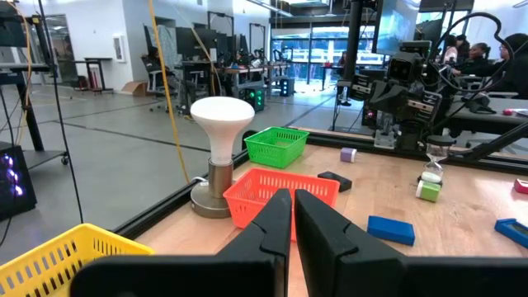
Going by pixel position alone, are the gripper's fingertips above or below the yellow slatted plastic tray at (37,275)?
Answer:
above
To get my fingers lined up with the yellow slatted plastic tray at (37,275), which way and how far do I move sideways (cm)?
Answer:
left by 24.0 centimetres
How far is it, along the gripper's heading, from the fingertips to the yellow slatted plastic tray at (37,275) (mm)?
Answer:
111 millimetres
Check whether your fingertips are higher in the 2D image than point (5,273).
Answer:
yes
